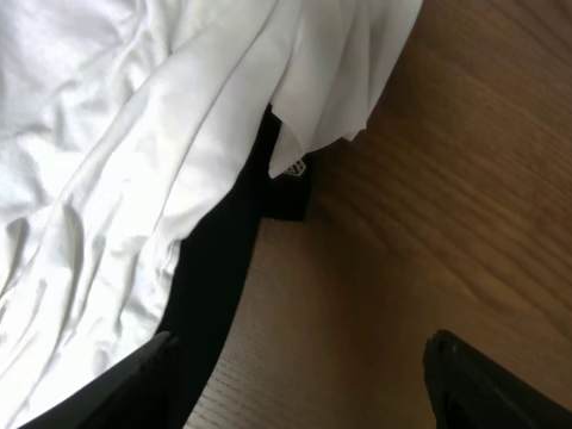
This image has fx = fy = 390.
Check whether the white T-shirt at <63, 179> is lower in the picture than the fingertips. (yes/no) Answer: No.
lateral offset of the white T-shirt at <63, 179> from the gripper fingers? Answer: Left 128 mm.
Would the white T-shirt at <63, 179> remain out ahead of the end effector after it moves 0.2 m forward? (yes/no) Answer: No.
